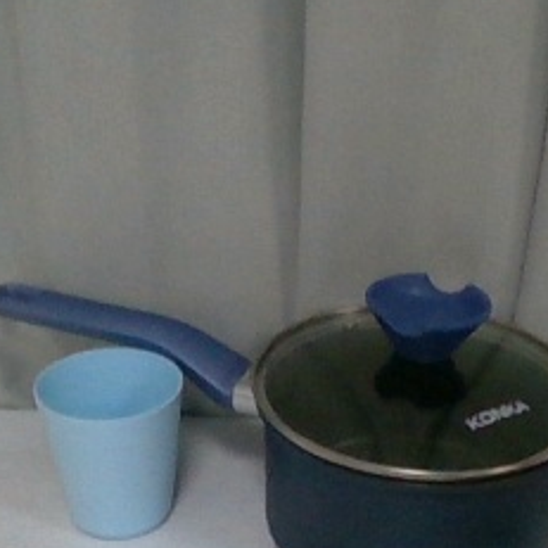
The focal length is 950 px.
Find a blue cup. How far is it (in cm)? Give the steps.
Position in the image: (110, 473)
Endpoints: (107, 349), (107, 537)
Size in pixels = 537 - 349 = 188 px
Actual size ~ 10.2 cm
Distance from the camera = focal length * actual size / size in pixels = 950 * 10.2 / 188 = 51.5 cm
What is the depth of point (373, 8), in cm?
45.3
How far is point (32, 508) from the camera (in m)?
0.538
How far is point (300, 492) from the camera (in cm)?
46.2
